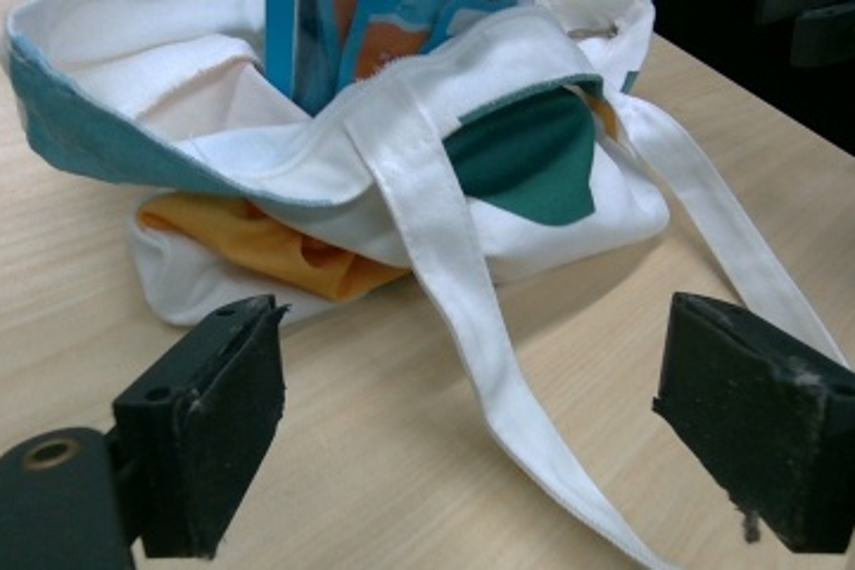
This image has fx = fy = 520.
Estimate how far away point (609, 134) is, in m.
0.282
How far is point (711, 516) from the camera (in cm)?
19.1
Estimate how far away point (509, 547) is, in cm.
16.6
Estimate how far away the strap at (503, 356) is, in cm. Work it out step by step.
Physical size ≈ 14.7 cm
Endpoints: (372, 108), (596, 530)
Size in the image = √((596 − 372)² + (530 − 108)²) = 478 px
Depth = focal length × physical size ÷ size in the image = 520 × 14.7 ÷ 478 = 16.0 cm
